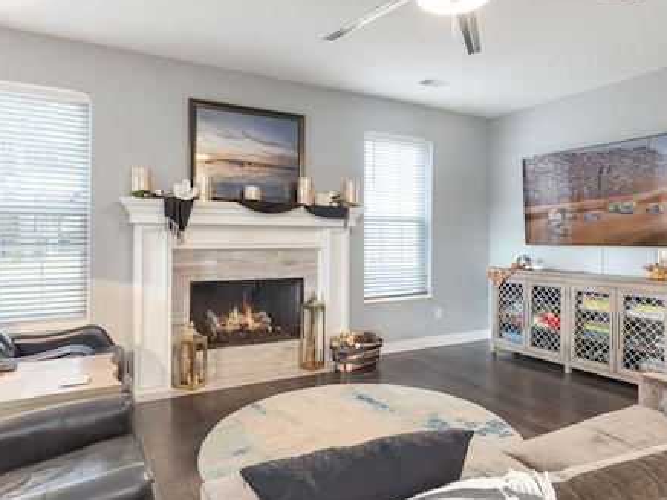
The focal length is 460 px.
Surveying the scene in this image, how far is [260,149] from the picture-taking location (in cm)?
430

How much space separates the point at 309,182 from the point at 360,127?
97 cm

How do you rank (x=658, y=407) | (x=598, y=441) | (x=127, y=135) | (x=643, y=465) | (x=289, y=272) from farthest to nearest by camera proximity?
1. (x=289, y=272)
2. (x=127, y=135)
3. (x=658, y=407)
4. (x=598, y=441)
5. (x=643, y=465)

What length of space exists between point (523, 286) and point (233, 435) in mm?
3311

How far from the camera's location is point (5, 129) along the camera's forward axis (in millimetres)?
3401

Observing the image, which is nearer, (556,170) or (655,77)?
(655,77)

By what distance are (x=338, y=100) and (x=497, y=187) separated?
7.61 ft

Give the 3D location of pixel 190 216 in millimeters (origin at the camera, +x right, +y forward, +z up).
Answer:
(-1177, 3802, 278)

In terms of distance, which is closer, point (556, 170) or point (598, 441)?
point (598, 441)

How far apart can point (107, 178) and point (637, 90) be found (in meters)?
4.73

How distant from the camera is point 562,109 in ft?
16.0

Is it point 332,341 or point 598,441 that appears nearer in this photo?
point 598,441

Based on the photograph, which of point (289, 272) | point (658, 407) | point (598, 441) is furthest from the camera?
point (289, 272)

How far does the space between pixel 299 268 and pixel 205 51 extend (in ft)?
6.81

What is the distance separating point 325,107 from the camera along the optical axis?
183 inches

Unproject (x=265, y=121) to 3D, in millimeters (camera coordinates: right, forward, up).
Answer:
(-639, 4325, 1209)

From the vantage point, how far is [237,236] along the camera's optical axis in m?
4.12

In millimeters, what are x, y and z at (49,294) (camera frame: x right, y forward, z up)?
(-2182, 3570, -341)

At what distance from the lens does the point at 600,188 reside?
4426 mm

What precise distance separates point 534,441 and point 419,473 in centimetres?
120

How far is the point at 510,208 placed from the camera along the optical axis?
5499mm

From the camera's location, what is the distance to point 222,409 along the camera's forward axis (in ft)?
11.1

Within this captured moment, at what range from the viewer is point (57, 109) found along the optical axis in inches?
140
